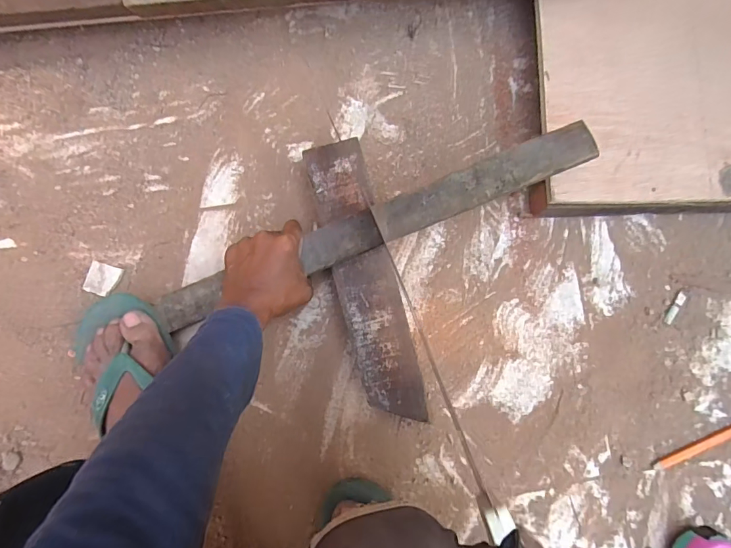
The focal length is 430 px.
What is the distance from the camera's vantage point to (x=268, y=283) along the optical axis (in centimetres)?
43.0

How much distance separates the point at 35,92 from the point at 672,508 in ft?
3.111

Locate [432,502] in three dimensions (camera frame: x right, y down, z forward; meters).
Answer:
(0.080, 0.276, 0.515)

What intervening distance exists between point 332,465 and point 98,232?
1.326ft

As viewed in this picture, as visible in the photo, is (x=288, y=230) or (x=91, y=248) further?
(x=91, y=248)

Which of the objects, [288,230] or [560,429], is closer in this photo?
[288,230]

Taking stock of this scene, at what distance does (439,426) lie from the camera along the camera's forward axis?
1.706ft

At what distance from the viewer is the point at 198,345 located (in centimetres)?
35.7

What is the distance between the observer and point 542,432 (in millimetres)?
529

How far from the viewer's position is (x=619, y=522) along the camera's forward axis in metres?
0.524

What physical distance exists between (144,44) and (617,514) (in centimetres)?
83.6

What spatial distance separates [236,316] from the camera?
1.284 ft

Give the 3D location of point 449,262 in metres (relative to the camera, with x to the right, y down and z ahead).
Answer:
(0.107, -0.015, 0.544)

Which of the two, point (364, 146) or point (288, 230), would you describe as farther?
point (364, 146)

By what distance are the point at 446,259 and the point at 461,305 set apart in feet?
0.198

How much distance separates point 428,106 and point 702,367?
48.5 centimetres

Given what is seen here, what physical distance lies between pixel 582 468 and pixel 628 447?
0.064m

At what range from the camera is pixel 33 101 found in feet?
1.765

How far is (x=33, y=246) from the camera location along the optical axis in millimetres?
521

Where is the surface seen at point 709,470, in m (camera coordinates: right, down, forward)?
(0.431, 0.246, 0.535)

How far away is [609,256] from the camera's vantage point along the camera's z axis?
552 millimetres
